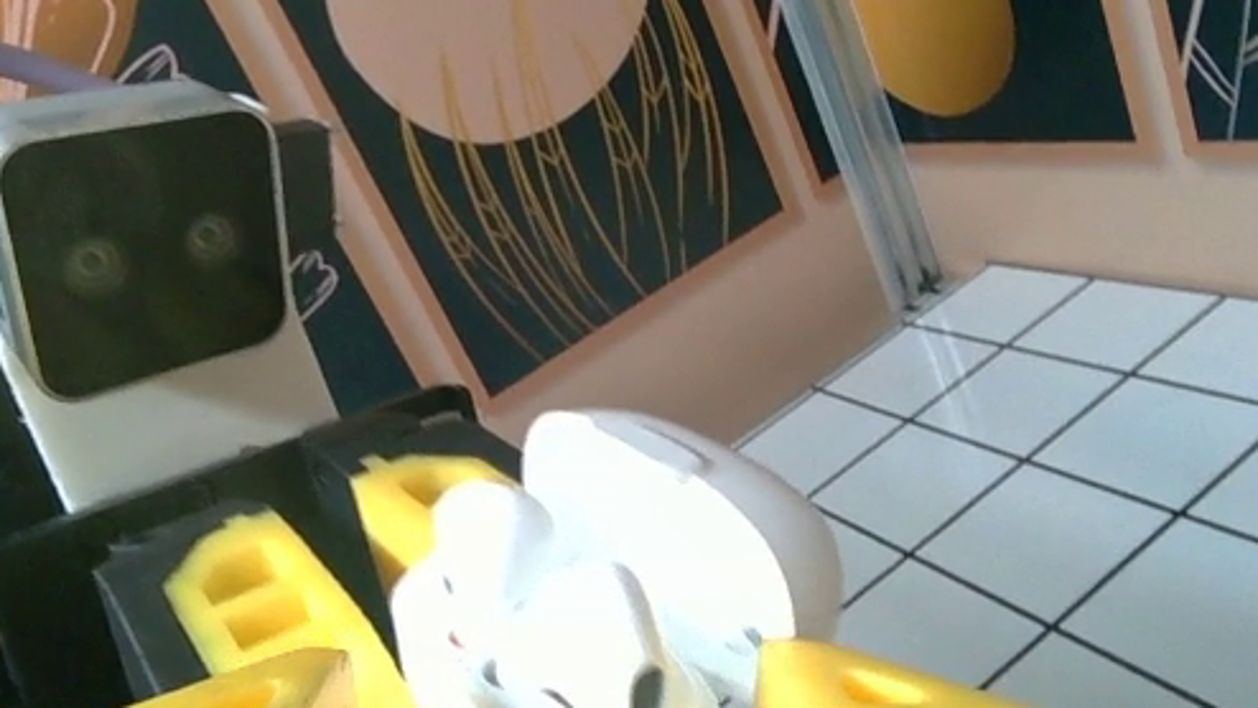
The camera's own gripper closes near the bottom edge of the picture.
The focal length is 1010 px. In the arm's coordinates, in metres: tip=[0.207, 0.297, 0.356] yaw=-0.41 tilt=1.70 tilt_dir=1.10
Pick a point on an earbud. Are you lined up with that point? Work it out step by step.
Earbud: pixel (584, 645)
Spot straight below the gripper: (558, 697)
Gap right in the image ≈ 0.004 m
Gap up in the image ≈ 0.000 m
Image right, in the arm's axes = (cos(yaw), sin(yaw)) = (cos(-0.41), sin(-0.41)) = (0.917, -0.399)
Image up, in the arm's axes = (-sin(yaw), cos(yaw)) = (0.399, 0.917)
Move = gap right * image right + gap up * image up = 0.004 * (0.917, -0.399) + 0.000 * (0.399, 0.917) = (0.004, -0.002) m
Goal = tip + move = (0.207, 0.297) + (0.004, -0.002) = (0.211, 0.295) m
Distance to move = sqrt(0.004^2 + (-0.002)^2) = 0.004 m
Lined up (within 0.02 m)? 0.004 < 0.02, so yes
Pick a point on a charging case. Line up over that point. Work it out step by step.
Charging case: pixel (732, 556)
Spot straight below the gripper: (558, 697)
Gap right in the image ≈ 0.020 m
Gap up in the image ≈ 0.005 m
Image right, in the arm's axes = (cos(yaw), sin(yaw)) = (cos(-0.41), sin(-0.41)) = (0.917, -0.399)
Image up, in the arm's axes = (-sin(yaw), cos(yaw)) = (0.399, 0.917)
Move = gap right * image right + gap up * image up = 0.020 * (0.917, -0.399) + 0.005 * (0.399, 0.917) = (0.020, -0.003) m
Goal = tip + move = (0.207, 0.297) + (0.020, -0.003) = (0.227, 0.294) m
Distance to move = sqrt(0.020^2 + (-0.003)^2) = 0.02022 m
Lined up before moving (within 0.02 m)? 0.02022 >= 0.02, so no
